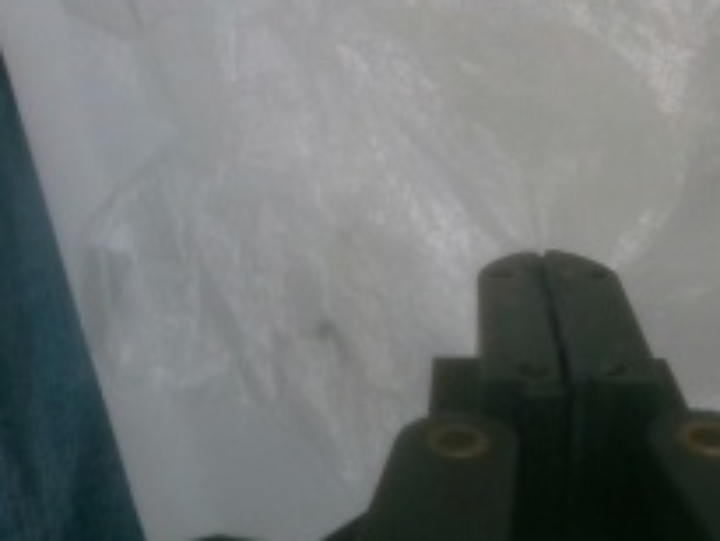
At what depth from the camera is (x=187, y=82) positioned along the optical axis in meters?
0.179

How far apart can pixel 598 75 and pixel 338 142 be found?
0.196ft

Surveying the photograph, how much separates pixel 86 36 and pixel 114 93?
0.057ft

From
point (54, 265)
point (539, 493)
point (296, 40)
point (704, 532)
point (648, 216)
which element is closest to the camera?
point (704, 532)

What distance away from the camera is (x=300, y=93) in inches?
6.86

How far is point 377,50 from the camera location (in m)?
0.174

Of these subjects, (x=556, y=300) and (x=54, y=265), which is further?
(x=54, y=265)

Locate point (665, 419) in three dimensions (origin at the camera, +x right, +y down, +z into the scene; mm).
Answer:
(30, 15, 71)

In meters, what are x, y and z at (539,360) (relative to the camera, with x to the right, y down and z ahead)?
(0.020, 0.010, 0.083)

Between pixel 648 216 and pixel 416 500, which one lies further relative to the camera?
pixel 648 216

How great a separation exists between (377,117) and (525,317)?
90mm

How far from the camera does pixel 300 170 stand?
168mm

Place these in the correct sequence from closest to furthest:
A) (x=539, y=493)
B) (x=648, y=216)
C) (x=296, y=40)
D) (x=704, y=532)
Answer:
1. (x=704, y=532)
2. (x=539, y=493)
3. (x=648, y=216)
4. (x=296, y=40)

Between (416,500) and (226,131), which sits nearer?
(416,500)

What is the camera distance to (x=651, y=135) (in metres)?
0.159

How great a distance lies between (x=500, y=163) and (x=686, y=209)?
0.041 m

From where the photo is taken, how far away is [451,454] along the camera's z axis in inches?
2.75

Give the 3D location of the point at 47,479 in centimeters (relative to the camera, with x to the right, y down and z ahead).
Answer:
(-7.6, 5.2, 20.2)

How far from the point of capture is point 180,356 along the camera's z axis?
16.0 centimetres

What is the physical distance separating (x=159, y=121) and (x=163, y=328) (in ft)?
0.156

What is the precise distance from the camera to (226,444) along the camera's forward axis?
15.2cm

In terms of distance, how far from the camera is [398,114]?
0.170 metres
